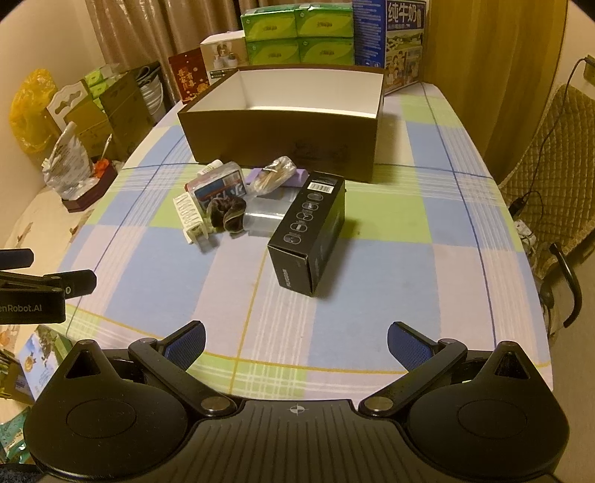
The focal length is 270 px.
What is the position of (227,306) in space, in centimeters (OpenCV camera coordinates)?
(-8.3, 6.0, 32.4)

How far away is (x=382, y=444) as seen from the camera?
0.044 meters

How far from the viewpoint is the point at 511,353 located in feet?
0.216

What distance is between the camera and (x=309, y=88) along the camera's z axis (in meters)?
0.543

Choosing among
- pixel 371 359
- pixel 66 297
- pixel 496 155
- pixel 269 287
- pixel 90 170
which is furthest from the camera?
pixel 90 170

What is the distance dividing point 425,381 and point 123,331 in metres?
0.370

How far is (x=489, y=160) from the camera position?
0.844m

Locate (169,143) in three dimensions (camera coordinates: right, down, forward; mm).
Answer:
(-306, -274, 578)

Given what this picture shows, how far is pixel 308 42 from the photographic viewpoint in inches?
20.69

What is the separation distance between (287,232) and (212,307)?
5.30 inches

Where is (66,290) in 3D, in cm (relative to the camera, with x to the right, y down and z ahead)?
(-16.0, 2.3, 14.3)

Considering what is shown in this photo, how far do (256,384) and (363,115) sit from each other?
56.6 centimetres

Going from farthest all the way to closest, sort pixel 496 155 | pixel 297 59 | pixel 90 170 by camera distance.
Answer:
pixel 90 170 → pixel 496 155 → pixel 297 59

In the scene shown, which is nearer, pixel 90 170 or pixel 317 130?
pixel 317 130

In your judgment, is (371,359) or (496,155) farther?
(496,155)

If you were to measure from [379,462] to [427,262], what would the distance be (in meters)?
0.334

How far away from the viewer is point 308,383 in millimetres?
263

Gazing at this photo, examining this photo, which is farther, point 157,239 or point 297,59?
point 297,59

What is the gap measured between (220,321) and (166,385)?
0.850 ft

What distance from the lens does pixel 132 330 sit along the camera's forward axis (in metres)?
0.312

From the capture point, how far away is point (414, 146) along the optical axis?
479 millimetres

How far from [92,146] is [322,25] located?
3.923ft

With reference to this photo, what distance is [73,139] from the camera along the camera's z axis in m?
0.869
